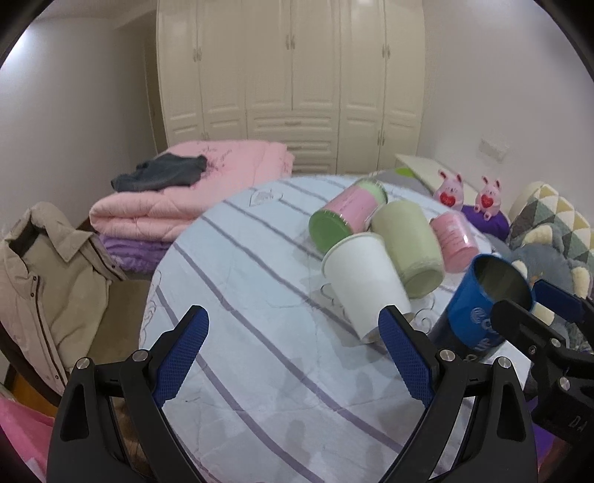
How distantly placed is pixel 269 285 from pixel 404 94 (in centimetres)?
211.0

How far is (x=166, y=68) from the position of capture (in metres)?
1.348

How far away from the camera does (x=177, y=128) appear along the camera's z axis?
1.736 m

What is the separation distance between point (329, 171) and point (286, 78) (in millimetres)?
935

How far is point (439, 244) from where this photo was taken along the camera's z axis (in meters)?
0.267

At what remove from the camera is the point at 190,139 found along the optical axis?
181.5 cm

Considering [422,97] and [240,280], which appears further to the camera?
[422,97]

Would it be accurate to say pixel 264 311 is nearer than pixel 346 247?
No

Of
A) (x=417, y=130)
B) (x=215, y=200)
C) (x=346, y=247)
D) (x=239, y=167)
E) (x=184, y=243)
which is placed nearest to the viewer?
(x=346, y=247)

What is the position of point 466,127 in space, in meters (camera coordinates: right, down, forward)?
(1.192, -0.795, 1.065)

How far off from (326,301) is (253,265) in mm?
102

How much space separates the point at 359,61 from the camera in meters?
1.374

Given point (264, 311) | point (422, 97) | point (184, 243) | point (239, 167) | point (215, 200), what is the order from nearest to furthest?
point (264, 311) < point (184, 243) < point (215, 200) < point (239, 167) < point (422, 97)

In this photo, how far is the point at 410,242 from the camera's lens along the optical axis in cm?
22.2

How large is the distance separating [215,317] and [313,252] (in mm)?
150

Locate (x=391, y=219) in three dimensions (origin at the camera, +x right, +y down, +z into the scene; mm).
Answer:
(117, -30, 253)

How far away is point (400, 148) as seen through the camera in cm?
183.4

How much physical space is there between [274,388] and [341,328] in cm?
8.6

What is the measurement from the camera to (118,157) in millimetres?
2151

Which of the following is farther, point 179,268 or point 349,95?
point 349,95

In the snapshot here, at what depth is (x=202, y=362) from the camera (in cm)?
17.6

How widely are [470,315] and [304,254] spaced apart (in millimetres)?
216

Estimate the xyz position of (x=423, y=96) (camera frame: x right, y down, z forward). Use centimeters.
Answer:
(118.1, -133.2, 149.2)
